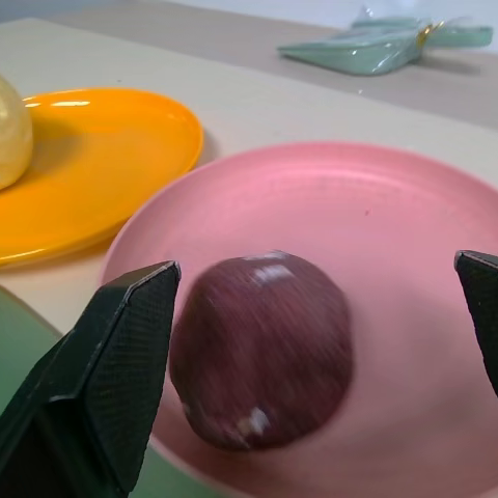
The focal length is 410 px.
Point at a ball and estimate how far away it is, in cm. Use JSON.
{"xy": [260, 350], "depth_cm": 12.0}
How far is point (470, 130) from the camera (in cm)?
30.8
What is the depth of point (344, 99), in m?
0.357
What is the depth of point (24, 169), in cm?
25.2
